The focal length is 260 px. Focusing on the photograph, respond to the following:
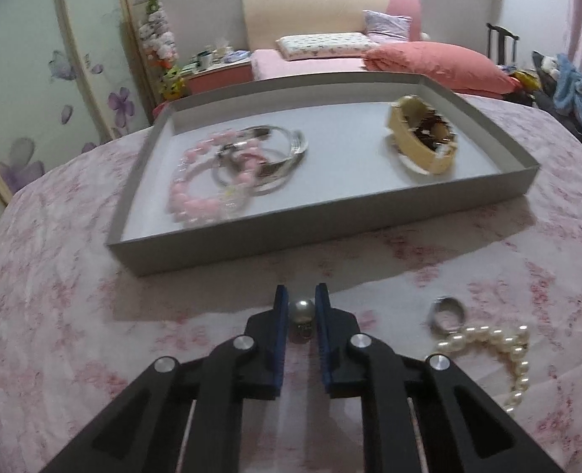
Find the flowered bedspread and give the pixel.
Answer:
(72, 334)

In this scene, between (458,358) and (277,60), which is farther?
(277,60)

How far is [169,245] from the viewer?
123 millimetres

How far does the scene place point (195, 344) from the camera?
0.384 feet

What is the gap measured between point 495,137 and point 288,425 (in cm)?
28.3

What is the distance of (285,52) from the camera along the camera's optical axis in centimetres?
135.5

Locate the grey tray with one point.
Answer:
(227, 250)

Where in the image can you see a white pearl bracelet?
(499, 355)

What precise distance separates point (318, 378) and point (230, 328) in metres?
0.050

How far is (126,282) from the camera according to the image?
5.61 inches

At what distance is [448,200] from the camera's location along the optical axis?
0.450ft

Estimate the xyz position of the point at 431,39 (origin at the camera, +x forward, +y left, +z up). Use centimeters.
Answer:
(157.9, -127.5, 182.0)

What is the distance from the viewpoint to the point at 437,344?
105 millimetres

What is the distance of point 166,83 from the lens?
1479 millimetres

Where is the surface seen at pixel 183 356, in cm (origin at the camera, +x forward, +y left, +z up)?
(11.3, 5.5, -6.1)

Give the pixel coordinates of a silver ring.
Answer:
(446, 313)

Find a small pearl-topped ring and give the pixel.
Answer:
(301, 311)

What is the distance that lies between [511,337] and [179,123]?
13.61 inches

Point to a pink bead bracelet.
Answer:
(202, 192)

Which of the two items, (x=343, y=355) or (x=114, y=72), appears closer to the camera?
(x=343, y=355)

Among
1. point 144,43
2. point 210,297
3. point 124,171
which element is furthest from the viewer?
point 144,43

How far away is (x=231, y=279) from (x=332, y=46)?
1708 millimetres

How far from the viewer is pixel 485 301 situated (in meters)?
0.113
